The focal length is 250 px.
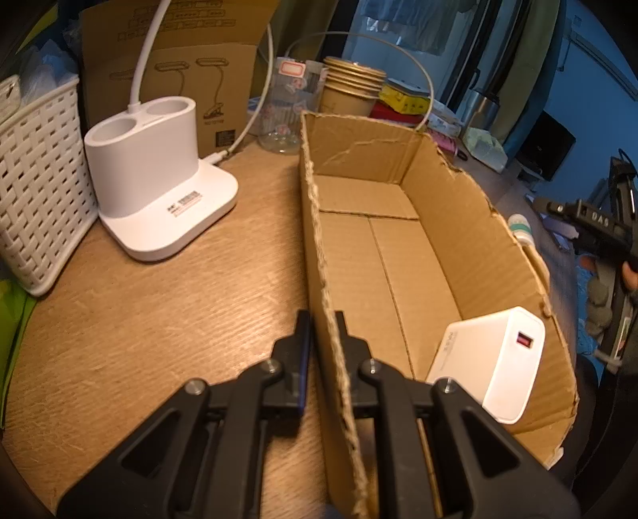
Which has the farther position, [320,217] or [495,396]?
[320,217]

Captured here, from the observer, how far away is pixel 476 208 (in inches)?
5.86

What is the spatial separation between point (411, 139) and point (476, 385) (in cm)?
21.3

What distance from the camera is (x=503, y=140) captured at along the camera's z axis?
2.664ft

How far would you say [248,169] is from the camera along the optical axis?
0.708 ft

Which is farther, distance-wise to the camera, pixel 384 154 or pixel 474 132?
pixel 474 132

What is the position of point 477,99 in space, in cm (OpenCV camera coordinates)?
(41.3, -41.0, 43.2)

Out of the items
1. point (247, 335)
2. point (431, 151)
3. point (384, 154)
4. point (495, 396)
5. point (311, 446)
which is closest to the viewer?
point (495, 396)

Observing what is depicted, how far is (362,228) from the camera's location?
0.628ft

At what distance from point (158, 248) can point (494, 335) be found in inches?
7.16

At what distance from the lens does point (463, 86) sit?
788 mm

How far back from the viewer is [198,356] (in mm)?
108

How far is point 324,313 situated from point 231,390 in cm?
4.2

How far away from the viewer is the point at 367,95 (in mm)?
219

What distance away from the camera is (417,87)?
1.232ft

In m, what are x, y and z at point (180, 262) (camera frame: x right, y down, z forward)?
(-0.087, 0.003, 0.139)

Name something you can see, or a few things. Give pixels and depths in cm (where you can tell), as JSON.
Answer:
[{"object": "white charger block", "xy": [491, 363], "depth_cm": 7.1}, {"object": "clear jar", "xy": [284, 112]}, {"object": "white woven basket", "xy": [36, 179]}, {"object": "open cardboard box", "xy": [458, 224], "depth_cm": 16.6}]

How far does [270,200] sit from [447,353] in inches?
6.62
